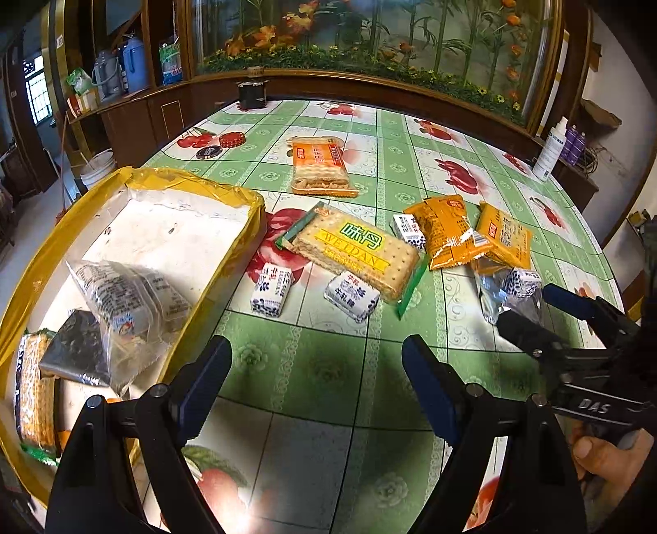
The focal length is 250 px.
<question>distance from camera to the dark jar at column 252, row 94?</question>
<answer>The dark jar at column 252, row 94 sits about 0.405 m away.</answer>
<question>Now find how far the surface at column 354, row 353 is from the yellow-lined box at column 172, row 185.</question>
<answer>They're about 0.214 m apart.</answer>
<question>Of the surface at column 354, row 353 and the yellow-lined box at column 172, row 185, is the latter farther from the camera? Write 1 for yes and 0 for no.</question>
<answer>1</answer>
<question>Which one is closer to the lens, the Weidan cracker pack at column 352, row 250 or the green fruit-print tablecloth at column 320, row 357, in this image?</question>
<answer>Pretty sure it's the green fruit-print tablecloth.</answer>
